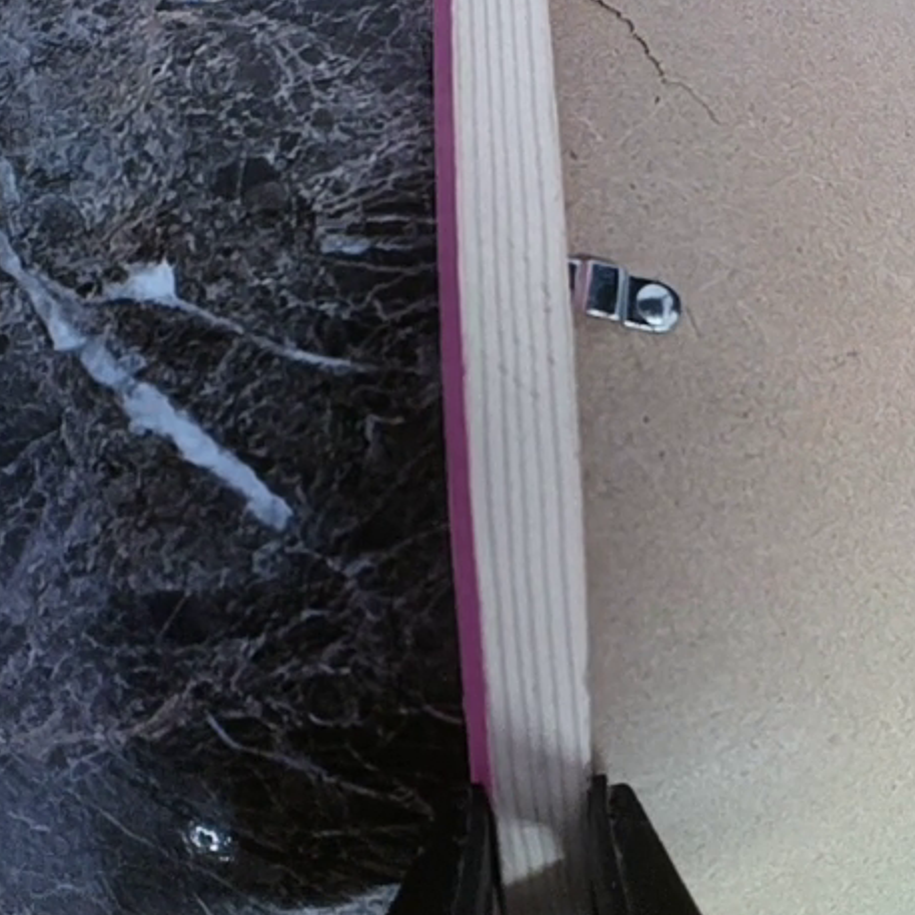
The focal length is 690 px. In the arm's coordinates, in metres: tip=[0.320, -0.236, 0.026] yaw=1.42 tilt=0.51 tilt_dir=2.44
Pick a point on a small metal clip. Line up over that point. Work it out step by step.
Small metal clip: pixel (607, 293)
Where the gripper would land: (525, 789)
Gap right in the image ≈ 0.013 m
Gap up in the image ≈ 0.078 m
Image right, in the arm's axes = (cos(yaw), sin(yaw)) = (cos(1.42), sin(1.42)) = (0.150, 0.989)
Image up, in the arm's axes = (-sin(yaw), cos(yaw)) = (-0.989, 0.150)
Move = gap right × image right + gap up × image up = 0.013 × (0.150, 0.989) + 0.078 × (-0.989, 0.150) = (-0.075, 0.025) m
New position = tip + move = (0.320, -0.236) + (-0.075, 0.025) = (0.245, -0.211) m
Distance to move = √((-0.075)² + 0.025²) = 0.079 m
Already lined up (within 0.02 m)? 0.079 ≥ 0.02, so no
